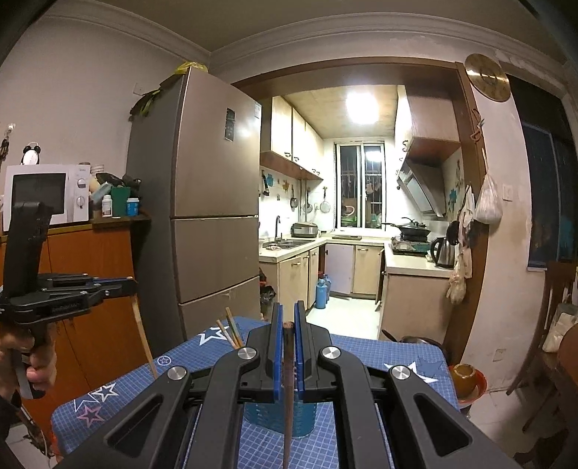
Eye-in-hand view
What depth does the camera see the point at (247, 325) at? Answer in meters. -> Approx. 0.767 m.
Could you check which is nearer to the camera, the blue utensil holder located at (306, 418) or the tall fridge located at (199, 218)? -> The blue utensil holder.
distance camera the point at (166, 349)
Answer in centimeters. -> Approx. 94.9 cm.
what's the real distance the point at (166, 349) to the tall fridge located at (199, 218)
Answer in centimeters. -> Approx. 70.8 cm.
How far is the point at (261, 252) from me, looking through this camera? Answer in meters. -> Approx. 1.864 m.
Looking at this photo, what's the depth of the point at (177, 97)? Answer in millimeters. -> Approx. 798 mm.
